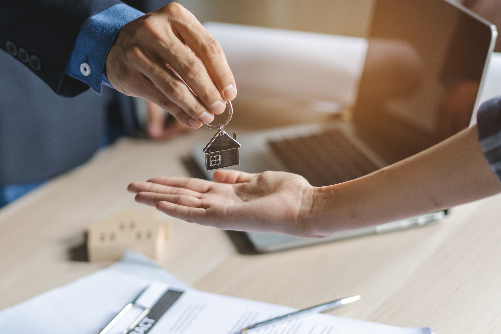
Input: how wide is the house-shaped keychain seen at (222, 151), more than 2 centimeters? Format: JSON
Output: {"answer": true}
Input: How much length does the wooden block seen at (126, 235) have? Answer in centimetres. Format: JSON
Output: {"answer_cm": 9}
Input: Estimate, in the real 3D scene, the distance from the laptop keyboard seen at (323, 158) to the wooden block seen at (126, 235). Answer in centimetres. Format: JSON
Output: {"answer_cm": 27}
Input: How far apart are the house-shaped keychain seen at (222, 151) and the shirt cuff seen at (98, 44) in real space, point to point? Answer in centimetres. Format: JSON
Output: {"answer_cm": 16}
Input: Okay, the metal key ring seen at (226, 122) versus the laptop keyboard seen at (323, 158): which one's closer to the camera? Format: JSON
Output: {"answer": "metal key ring"}
